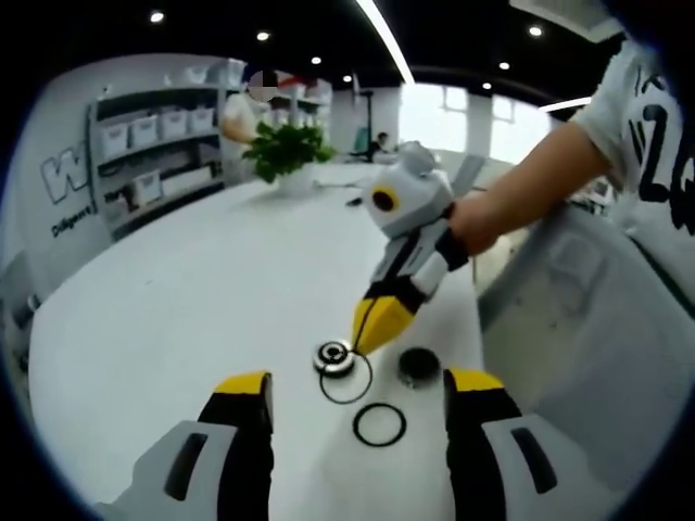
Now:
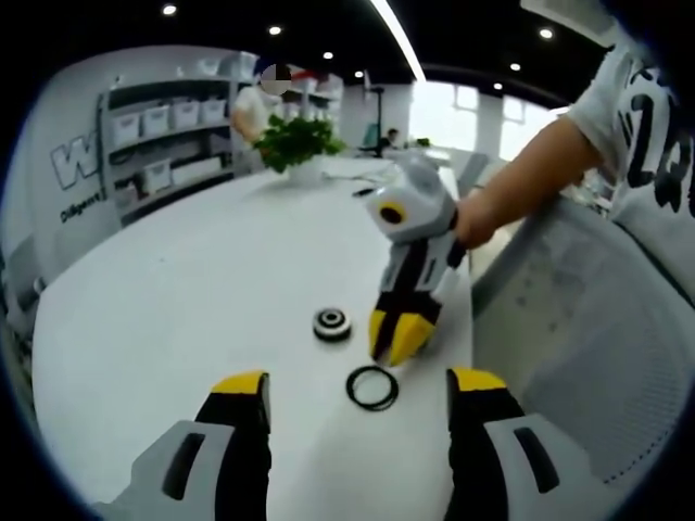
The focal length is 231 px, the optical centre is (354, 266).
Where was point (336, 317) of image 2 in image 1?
[337, 352]
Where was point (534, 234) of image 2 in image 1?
[542, 245]
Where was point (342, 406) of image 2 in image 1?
[350, 446]
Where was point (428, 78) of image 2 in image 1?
[417, 80]
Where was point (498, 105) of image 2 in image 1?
[488, 105]
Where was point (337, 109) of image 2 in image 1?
[326, 114]
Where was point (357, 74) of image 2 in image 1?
[346, 78]
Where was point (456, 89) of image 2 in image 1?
[445, 90]
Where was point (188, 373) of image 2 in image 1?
[183, 413]
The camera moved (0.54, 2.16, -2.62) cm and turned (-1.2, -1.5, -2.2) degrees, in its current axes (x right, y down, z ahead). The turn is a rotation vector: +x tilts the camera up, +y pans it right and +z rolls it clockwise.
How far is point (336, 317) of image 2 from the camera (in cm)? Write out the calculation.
Same point in image 1: (337, 352)
Lens distortion: small
With the camera's turn undone = (337, 352) rotated by (1.2, 1.5, 2.2) degrees = (340, 346)
Parallax in y = 346 − 317 = 29 px
Pixels from centre = 346 − 266 = 80 px
Depth = (focal length × move down − pixels from centre × move ahead) / parallax = (231 × 2.16 − 80 × (-2.62)) / 29 = (498.96 − (-209.6)) / 29 = 708.56 / 29 = 24.4 cm
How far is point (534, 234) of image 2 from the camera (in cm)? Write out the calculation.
Same point in image 1: (542, 245)
Lens distortion: too large to triangulate
Depth ≈ 25.8 cm
